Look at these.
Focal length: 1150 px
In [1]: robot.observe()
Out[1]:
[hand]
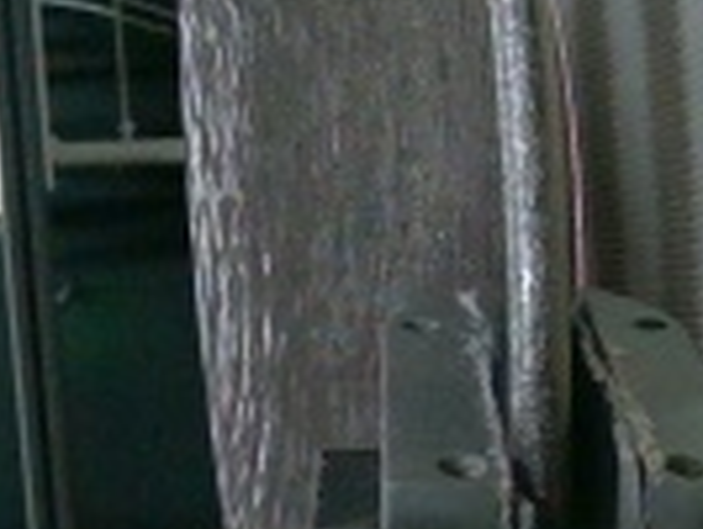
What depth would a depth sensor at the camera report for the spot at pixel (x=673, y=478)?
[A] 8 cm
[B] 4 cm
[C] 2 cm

[A] 8 cm

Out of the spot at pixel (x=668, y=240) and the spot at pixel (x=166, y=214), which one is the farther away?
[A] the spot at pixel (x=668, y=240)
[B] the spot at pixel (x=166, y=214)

[B] the spot at pixel (x=166, y=214)

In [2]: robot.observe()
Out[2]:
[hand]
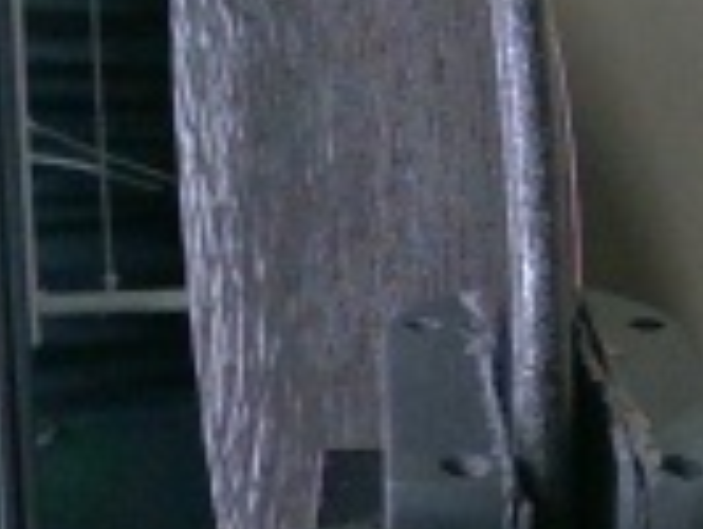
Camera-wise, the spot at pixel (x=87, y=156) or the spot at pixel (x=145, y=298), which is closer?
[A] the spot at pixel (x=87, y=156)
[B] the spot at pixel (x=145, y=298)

[B] the spot at pixel (x=145, y=298)

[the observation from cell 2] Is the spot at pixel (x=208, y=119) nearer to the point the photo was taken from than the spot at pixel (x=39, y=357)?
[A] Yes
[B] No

[A] Yes

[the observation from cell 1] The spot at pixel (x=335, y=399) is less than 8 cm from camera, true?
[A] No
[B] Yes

[A] No

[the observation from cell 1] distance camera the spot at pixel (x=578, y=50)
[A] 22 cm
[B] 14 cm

[A] 22 cm

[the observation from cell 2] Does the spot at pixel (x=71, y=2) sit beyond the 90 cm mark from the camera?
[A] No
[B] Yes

[B] Yes

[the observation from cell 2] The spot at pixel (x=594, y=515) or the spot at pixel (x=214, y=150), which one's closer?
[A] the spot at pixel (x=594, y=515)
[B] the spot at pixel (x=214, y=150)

[A] the spot at pixel (x=594, y=515)

